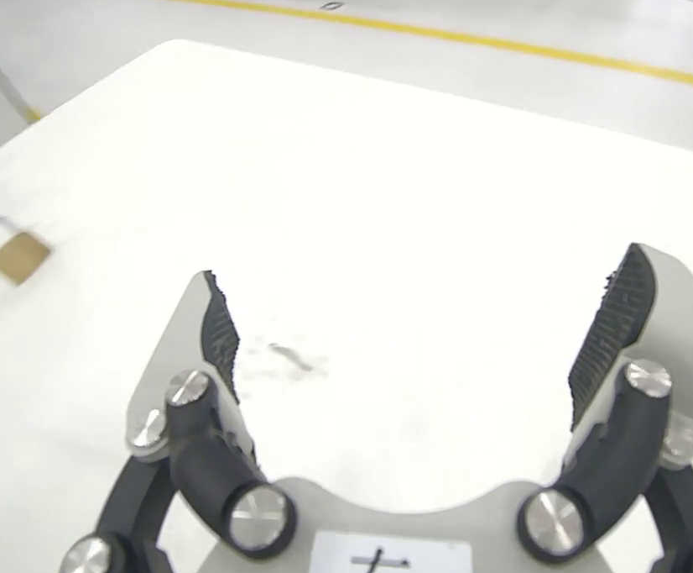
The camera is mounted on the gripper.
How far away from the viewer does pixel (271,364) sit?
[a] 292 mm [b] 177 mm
a
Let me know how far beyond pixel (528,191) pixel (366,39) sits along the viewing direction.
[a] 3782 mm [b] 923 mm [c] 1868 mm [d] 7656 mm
c
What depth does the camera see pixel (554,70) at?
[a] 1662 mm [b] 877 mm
a
